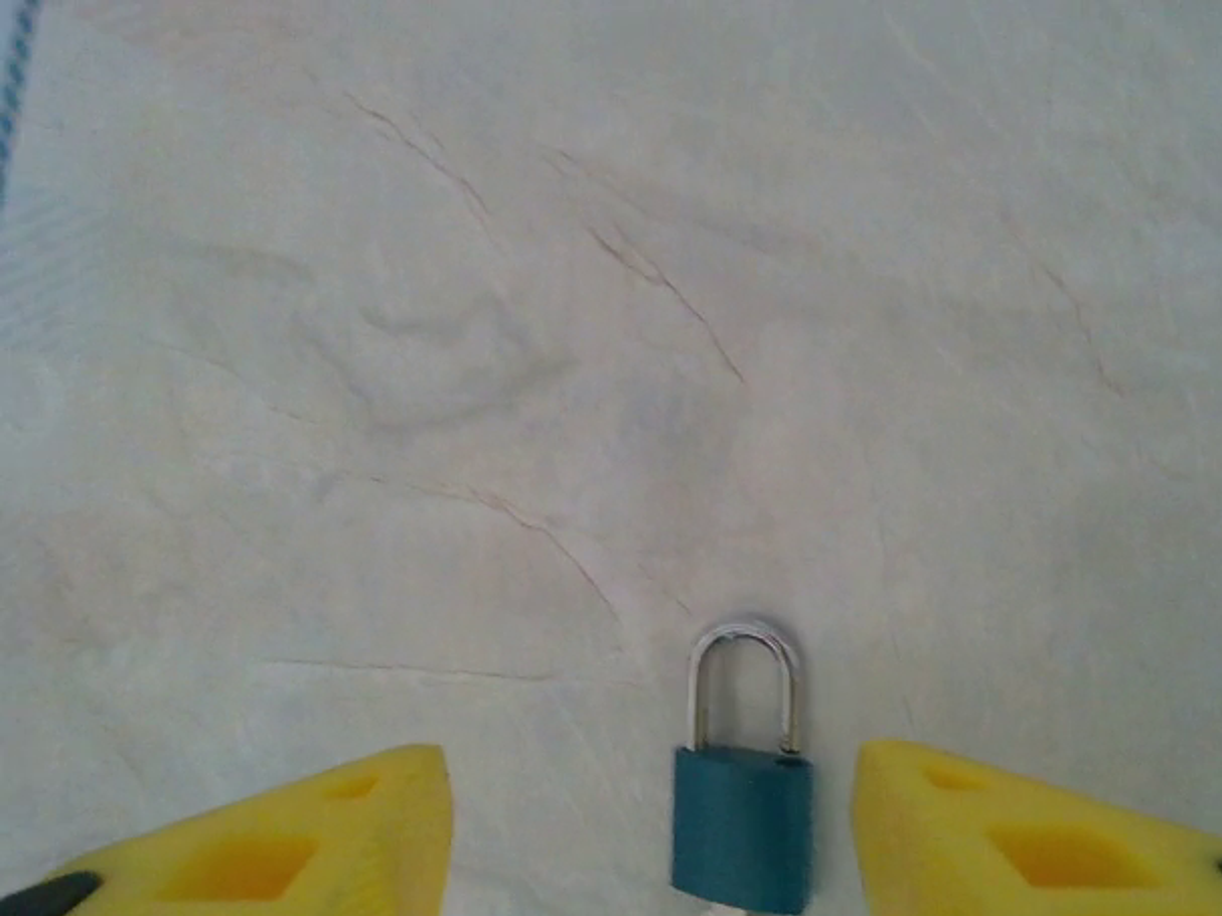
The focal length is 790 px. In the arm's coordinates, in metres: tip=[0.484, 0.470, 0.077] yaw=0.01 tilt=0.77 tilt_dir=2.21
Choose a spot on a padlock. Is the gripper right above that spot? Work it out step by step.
Padlock: pixel (743, 826)
Where the gripper would land: (802, 719)
Gap right in the picture ~ -0.007 m
Gap up in the picture ~ -0.017 m
Picture right, in the arm's axes = (cos(yaw), sin(yaw)) = (cos(0.01), sin(0.01)) = (1.000, 0.010)
Picture up, in the arm's axes = (-sin(yaw), cos(yaw)) = (-0.010, 1.000)
Move = gap right * picture right + gap up * picture up = -0.007 * (1.000, 0.010) + (-0.017) * (-0.010, 1.000) = (-0.007, -0.017) m
Goal = tip + move = (0.484, 0.470) + (-0.007, -0.017) = (0.477, 0.453) m
Distance to move = sqrt((-0.007)**2 + (-0.017)**2) = 0.018 m
Lined up (within 0.02 m)? 0.018 < 0.02, so yes
